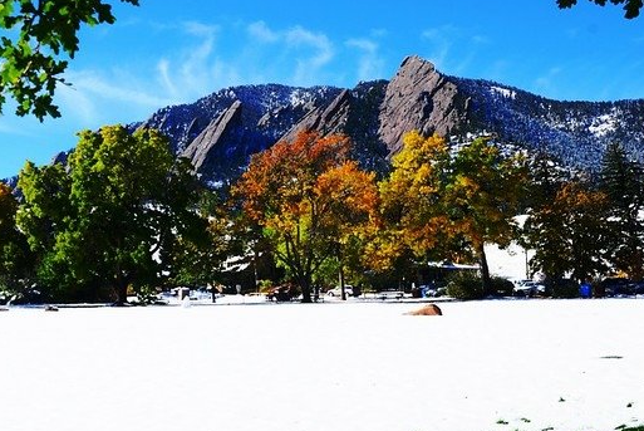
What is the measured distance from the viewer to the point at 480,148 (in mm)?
36943

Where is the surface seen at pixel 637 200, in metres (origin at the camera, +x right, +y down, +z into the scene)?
(29.70, -1.33, 58.74)

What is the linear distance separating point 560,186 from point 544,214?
723 centimetres

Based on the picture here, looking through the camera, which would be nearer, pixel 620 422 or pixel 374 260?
pixel 620 422

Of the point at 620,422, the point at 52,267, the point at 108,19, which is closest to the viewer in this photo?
the point at 108,19

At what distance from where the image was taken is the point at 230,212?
40.5 metres

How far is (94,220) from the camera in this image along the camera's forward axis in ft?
112

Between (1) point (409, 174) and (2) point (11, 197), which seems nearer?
(1) point (409, 174)

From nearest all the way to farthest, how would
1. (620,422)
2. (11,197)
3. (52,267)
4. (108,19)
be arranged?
(108,19), (620,422), (52,267), (11,197)

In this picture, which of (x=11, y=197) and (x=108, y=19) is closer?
(x=108, y=19)

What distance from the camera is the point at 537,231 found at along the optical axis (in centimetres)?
4364

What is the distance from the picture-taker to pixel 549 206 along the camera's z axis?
1761 inches

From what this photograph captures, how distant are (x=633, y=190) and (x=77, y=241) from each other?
49103 mm

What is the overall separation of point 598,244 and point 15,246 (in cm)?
4167

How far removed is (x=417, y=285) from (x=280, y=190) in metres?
18.7

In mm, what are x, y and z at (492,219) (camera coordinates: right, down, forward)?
(9952, 267, 35957)

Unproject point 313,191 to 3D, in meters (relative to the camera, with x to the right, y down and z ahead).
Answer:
(-0.56, -1.41, 36.91)

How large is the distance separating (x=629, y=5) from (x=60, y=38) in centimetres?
276

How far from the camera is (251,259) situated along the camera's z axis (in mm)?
57869

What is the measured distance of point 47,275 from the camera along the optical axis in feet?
123

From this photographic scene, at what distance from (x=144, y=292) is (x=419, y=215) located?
1778 cm

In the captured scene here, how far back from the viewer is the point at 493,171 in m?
36.8

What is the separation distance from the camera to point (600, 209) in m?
45.7
